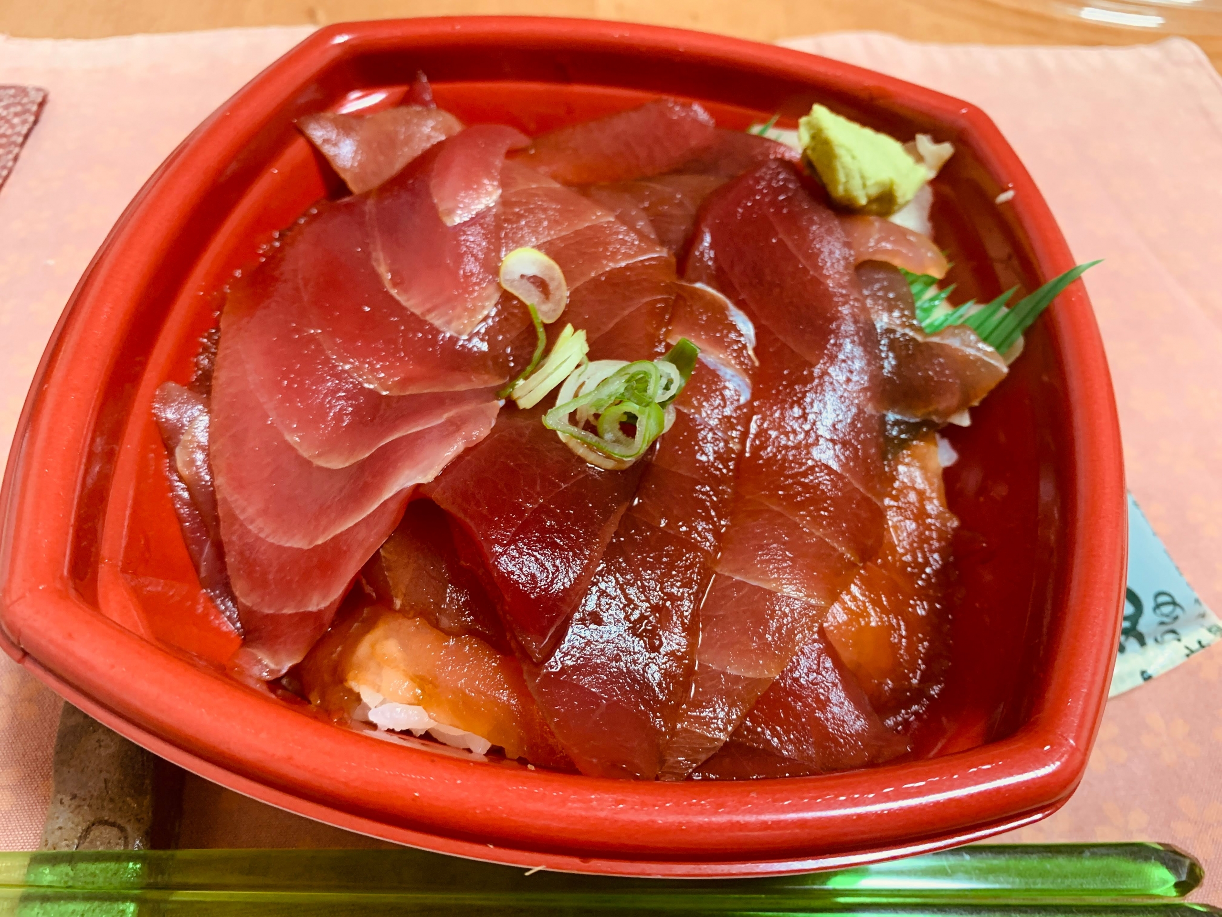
Q: Based on this photo, what's the distance between the marinated tuna slice at (x=786, y=446) and pixel (x=198, y=401), in mm?
A: About 92 millimeters.
Q: What's the depth of pixel (x=537, y=492) in this frame, in mm?
A: About 125 millimeters.
Q: The marinated tuna slice at (x=786, y=446): less than 300 millimeters from camera?
A: Yes.
Q: What is the true 3D distance from pixel (x=537, y=492) to pixel (x=673, y=316), in mm?
A: About 39 millimeters.
Q: Taking 100 millimeters as the threshold, is pixel (x=198, y=401) beyond it from the camera?
A: Yes.
Q: Please tell me the depth of pixel (x=673, y=316) as seen from the camera. Answer in mm.
A: About 145 millimeters.
Q: How far is pixel (x=677, y=557) from where the picture was taken, in mm?
A: About 129 millimeters.
